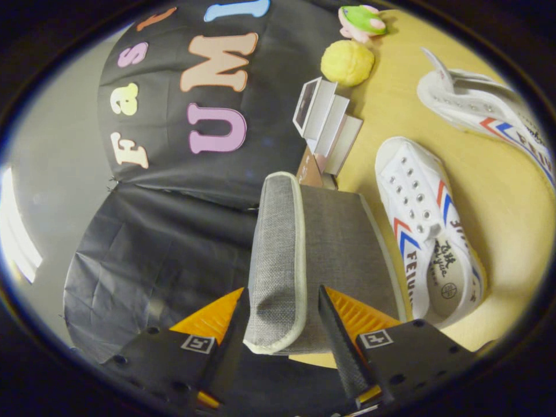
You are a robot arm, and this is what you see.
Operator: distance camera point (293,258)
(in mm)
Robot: around 161 millimeters
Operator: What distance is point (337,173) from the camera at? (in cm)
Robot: around 44.9 centimeters
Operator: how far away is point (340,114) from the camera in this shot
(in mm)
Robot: around 361 millimeters
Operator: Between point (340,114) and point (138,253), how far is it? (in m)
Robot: around 1.139 meters
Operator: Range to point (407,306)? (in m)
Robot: around 0.155 meters
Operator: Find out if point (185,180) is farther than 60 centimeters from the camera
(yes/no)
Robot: yes
